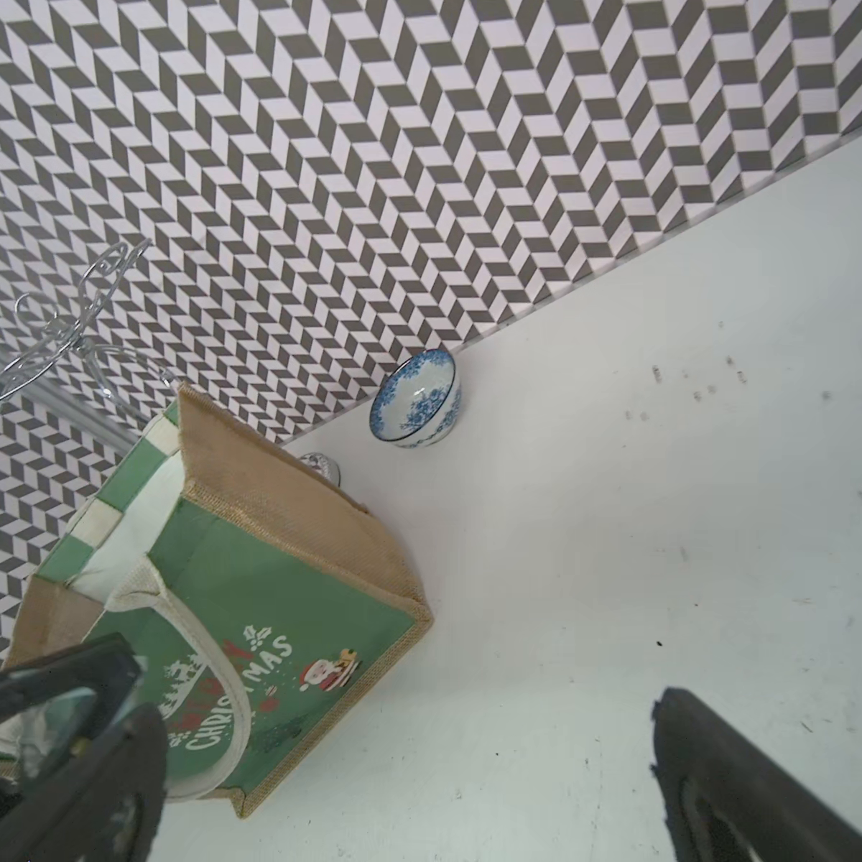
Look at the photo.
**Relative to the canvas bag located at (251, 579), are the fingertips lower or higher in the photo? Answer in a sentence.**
The fingertips are lower in the photo.

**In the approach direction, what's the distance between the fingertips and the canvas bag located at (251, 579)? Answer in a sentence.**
That'd be 206 mm.

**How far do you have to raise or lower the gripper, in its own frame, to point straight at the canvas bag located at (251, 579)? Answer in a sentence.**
The gripper should go 144 mm down.

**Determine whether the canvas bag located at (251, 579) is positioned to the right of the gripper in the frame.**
No

